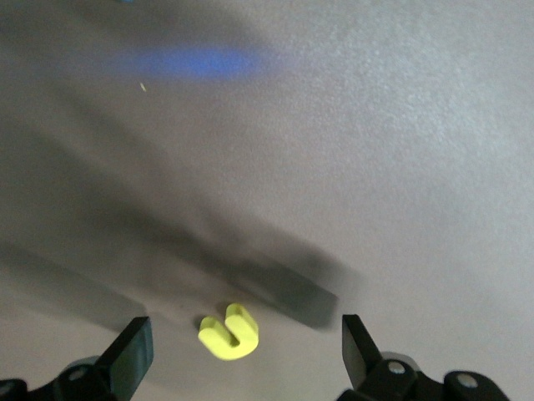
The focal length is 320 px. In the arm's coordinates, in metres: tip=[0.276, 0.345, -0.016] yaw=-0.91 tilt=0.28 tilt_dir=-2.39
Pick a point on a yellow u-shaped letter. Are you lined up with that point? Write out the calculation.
Yellow u-shaped letter: pixel (229, 332)
Where the gripper would land: (247, 319)
Error right in the picture ≈ -0.007 m
Error up in the picture ≈ 0.002 m
Picture right, in the arm's axes = (cos(yaw), sin(yaw)) = (cos(-0.91), sin(-0.91)) = (0.614, -0.790)
Picture up, in the arm's axes = (-sin(yaw), cos(yaw)) = (0.790, 0.614)
Move = error right × picture right + error up × picture up = -0.007 × (0.614, -0.790) + 0.002 × (0.790, 0.614) = (-0.003, 0.007) m
Target = tip + move = (0.276, 0.345) + (-0.003, 0.007) = (0.273, 0.352) m
Distance to move = √((-0.003)² + 0.007²) = 0.008 m
Lined up (within 0.02 m)? 0.008 < 0.02, so yes
